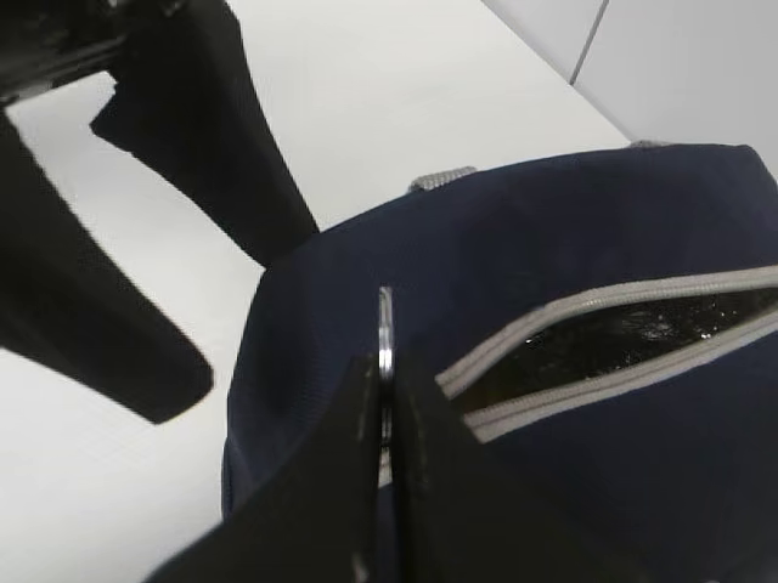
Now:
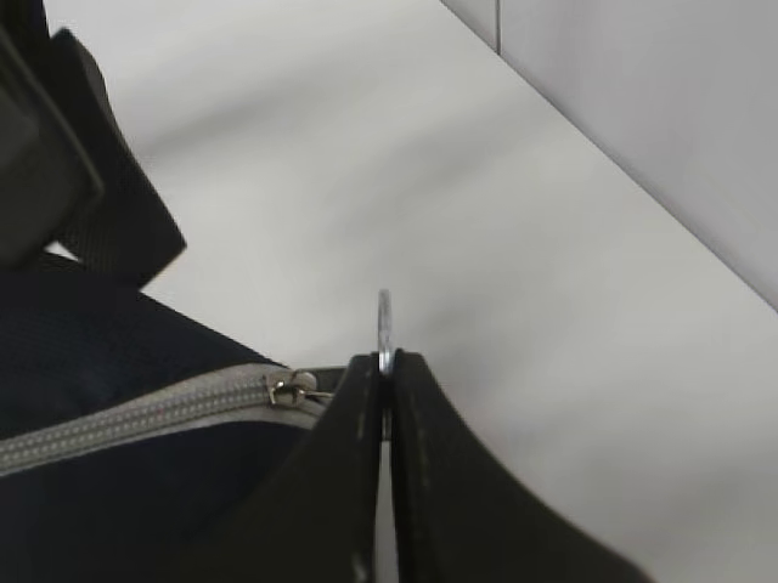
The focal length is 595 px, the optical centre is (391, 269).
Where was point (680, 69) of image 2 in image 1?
[756, 128]
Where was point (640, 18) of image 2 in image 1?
[730, 90]
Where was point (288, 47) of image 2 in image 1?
[406, 61]
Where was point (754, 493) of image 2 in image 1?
out of view
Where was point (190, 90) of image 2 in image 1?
[325, 84]
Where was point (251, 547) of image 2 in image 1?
on the gripper
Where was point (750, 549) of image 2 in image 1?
out of view
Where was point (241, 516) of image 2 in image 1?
on the gripper
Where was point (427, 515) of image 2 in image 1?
on the gripper
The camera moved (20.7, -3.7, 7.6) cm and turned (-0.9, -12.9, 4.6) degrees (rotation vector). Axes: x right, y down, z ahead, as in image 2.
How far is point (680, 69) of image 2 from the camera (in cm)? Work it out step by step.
In image 1: (756, 128)
Lens distortion: small
Corrected for the turn = (756, 128) rotated by (0.9, 12.9, -4.6) degrees = (960, 49)
Parallax in x = 960 - 680 = 280 px
Pixels from centre = 960 - 391 = 569 px
Depth = (focal length * move right - pixels from centre * move ahead) / parallax = (595 * 20.7 - 569 * 7.6) / 280 = (12316.5 - 4324.4) / 280 = 7992.1 / 280 = 28.5 cm
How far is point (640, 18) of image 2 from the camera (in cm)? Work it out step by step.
In image 1: (730, 90)
Lens distortion: small
Corrected for the turn = (730, 90) rotated by (0.9, 12.9, -4.6) degrees = (920, 9)
Parallax in x = 920 - 640 = 280 px
Pixels from centre = 920 - 391 = 529 px
Depth = (focal length * move right - pixels from centre * move ahead) / parallax = (595 * 20.7 - 529 * 7.6) / 280 = (12316.5 - 4020.4) / 280 = 8296.1 / 280 = 29.6 cm
